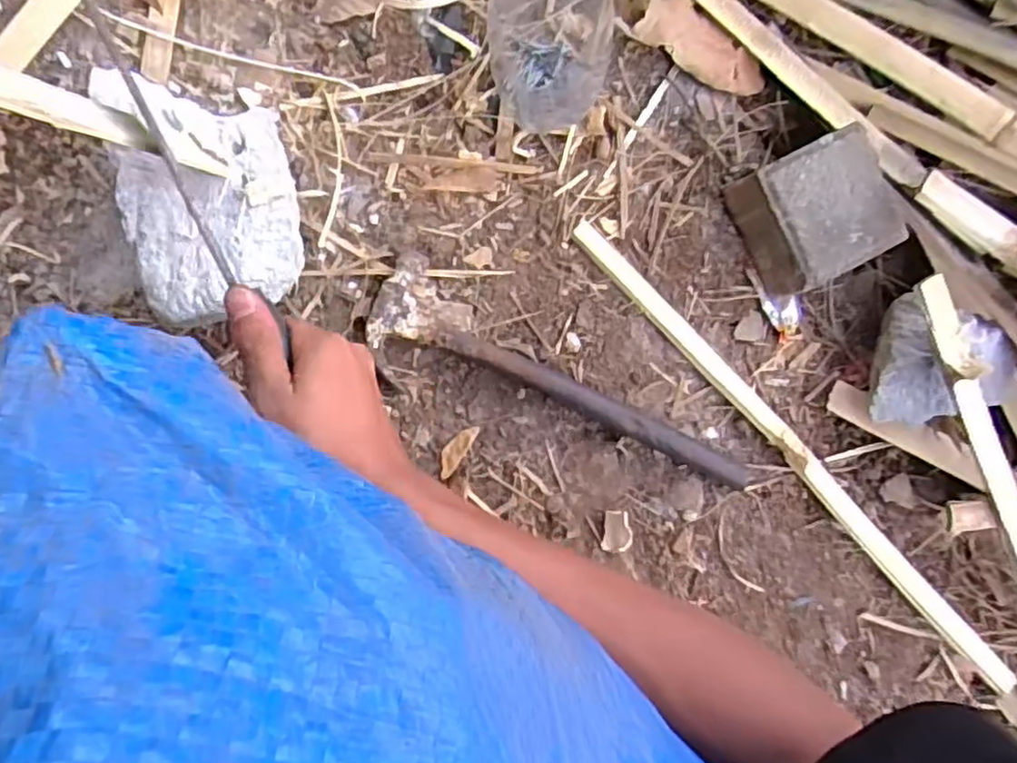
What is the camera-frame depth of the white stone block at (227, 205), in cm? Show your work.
Edges: (114, 68), (181, 326)
True size across the line of sight ≈ 18.1 cm
Size in the image = √((181 - 114)² + (326 - 68)²) = 267 px
Focal length ≈ 690 px
Distance from the camera = focal length · true size / size in the image = 690 · 18.1 / 267 = 46.8 cm
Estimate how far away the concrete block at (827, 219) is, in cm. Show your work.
Edges: (747, 250), (885, 178)
True size across the line of sight ≈ 12.3 cm
Size in the image = √((885 - 747)² + (250 - 178)²) = 156 px
Distance from the camera = focal length · true size / size in the image = 690 · 12.3 / 156 = 54.4 cm
